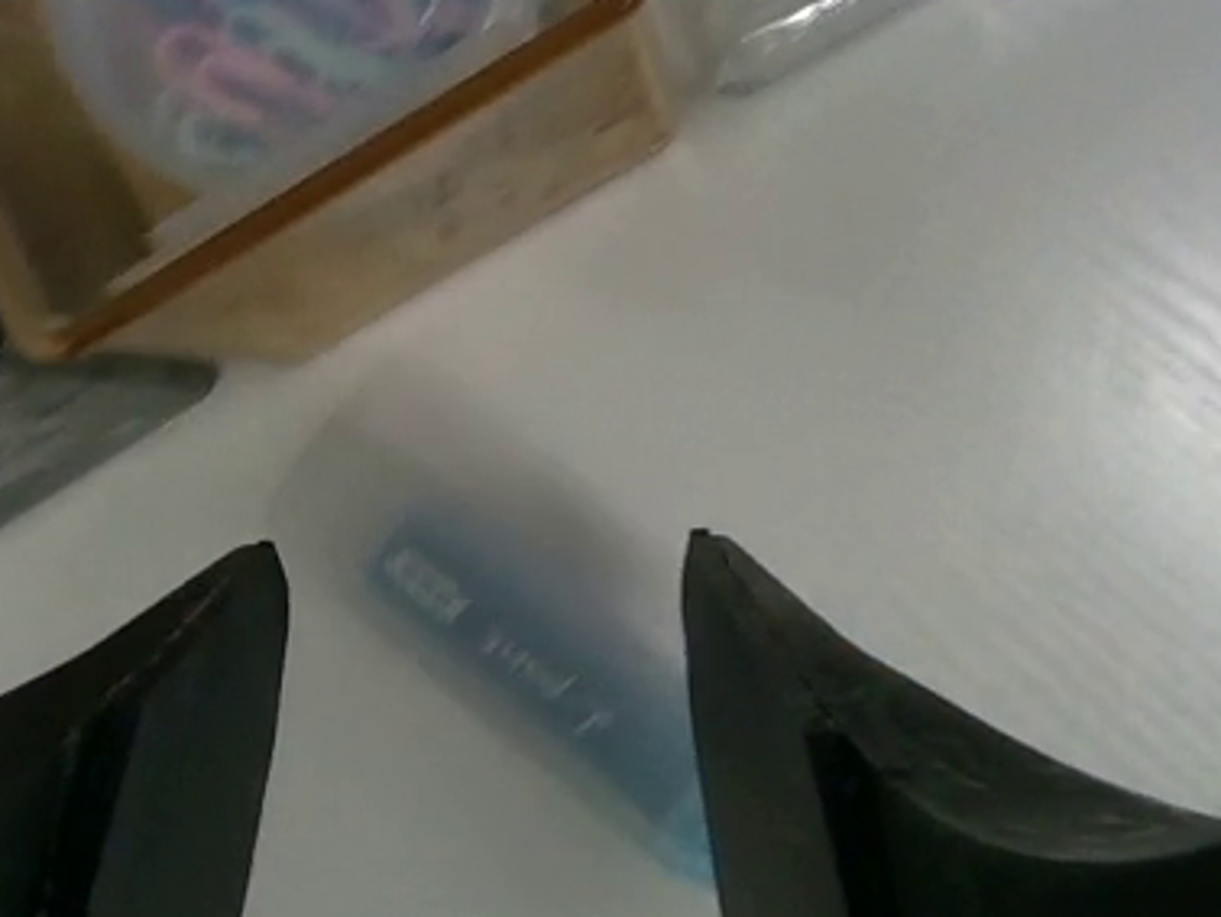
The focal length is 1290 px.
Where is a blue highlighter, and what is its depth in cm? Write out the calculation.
Pixel: (561, 665)
Opposite edges: (533, 724), (621, 629)
Span in the image = √((621 - 533)² + (724 - 629)²) = 129 px
Actual span ≈ 1.9 cm
Depth = focal length × actual span / span in the image = 1290 × 1.9 / 129 = 19.0 cm
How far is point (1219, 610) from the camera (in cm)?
16.9
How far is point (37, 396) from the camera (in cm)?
15.8
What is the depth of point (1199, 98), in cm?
17.3
